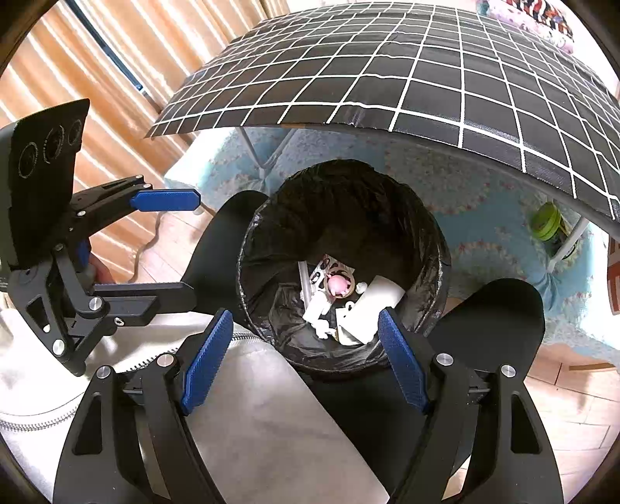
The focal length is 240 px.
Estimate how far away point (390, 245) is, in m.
0.365
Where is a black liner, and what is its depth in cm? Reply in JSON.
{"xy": [433, 232], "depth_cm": 21.1}
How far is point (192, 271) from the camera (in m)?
0.350
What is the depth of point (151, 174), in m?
1.114
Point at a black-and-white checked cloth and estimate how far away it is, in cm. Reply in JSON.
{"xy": [426, 69], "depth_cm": 15.1}
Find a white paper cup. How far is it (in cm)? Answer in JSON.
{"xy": [374, 306], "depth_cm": 33.9}
